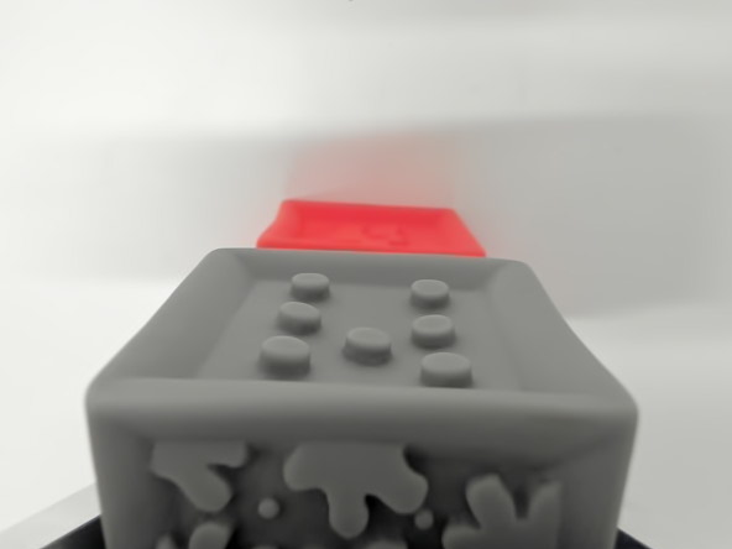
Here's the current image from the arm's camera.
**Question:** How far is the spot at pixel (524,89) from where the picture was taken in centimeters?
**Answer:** 18.2cm.

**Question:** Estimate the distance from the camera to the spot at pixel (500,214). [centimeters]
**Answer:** 19.3cm.

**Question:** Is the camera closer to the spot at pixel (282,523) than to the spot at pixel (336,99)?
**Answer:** Yep.

